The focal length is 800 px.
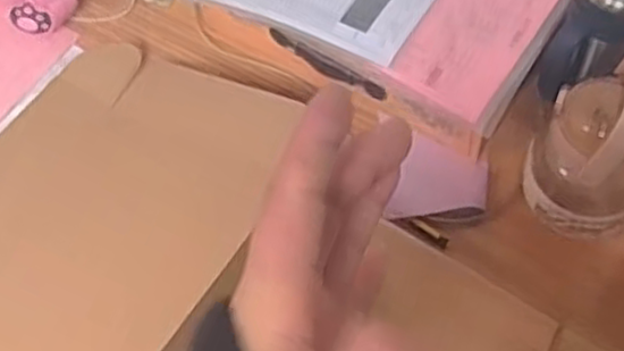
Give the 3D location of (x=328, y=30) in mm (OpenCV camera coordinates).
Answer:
(16, -141, 771)

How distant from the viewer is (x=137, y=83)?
897mm

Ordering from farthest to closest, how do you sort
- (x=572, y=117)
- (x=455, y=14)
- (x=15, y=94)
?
(x=15, y=94)
(x=455, y=14)
(x=572, y=117)

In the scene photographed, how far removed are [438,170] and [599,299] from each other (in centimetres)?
20.6

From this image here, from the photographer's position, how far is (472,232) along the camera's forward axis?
2.649 feet

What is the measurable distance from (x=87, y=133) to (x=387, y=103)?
1.086ft

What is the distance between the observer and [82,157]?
0.894 metres

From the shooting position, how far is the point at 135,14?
37.88 inches

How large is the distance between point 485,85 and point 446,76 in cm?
3.7

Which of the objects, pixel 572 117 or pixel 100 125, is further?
pixel 100 125

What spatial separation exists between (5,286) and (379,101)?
0.448 metres

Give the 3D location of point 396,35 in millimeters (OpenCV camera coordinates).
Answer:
(82, -135, 768)

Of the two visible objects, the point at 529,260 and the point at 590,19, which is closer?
the point at 590,19

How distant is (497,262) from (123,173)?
1.389 ft

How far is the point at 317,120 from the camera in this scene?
27.7cm

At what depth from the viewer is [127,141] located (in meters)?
0.907

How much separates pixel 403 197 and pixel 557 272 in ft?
0.604

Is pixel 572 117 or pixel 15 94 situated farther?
pixel 15 94

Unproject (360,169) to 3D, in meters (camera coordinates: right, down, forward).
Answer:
(0.018, -0.002, 0.306)

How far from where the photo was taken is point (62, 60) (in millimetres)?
907

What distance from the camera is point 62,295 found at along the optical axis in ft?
3.006

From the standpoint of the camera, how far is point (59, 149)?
885mm

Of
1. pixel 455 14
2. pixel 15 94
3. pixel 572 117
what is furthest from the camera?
pixel 15 94
